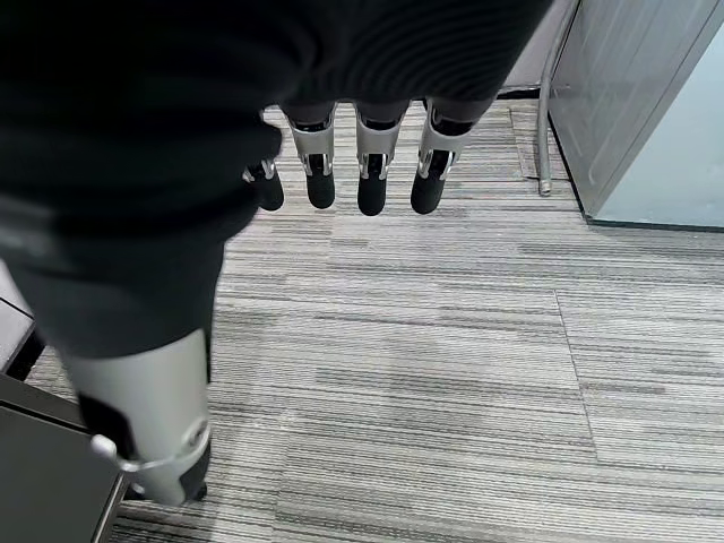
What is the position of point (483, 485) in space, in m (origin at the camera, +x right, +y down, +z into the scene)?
(0.193, 0.274, 0.499)

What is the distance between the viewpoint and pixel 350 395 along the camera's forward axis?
59.7 cm

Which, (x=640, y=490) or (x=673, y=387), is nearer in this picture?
(x=640, y=490)

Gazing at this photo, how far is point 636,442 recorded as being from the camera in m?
0.509

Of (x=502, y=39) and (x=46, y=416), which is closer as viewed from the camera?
(x=502, y=39)

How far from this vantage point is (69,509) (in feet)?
0.926

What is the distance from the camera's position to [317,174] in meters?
0.178

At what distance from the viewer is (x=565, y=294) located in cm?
65.6

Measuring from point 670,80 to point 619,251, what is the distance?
0.970ft

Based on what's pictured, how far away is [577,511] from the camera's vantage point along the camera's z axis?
1.545 feet

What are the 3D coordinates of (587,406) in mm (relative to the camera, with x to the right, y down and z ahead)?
(367, 178, 544)

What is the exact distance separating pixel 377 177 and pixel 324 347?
50.1 cm

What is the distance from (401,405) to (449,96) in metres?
0.544

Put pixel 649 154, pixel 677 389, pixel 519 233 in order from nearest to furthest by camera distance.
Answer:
pixel 677 389, pixel 649 154, pixel 519 233

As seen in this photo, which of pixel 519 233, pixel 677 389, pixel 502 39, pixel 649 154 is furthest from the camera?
pixel 519 233

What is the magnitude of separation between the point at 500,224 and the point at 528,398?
37.6 centimetres

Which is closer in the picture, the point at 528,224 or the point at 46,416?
the point at 46,416

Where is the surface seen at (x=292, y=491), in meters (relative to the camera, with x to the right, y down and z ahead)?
(-0.077, 0.297, 0.526)

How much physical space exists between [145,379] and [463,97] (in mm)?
98

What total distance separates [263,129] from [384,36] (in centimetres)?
3.0

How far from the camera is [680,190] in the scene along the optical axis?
0.644 meters

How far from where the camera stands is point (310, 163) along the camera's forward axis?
0.171 metres

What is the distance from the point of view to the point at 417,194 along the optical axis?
15.4 cm
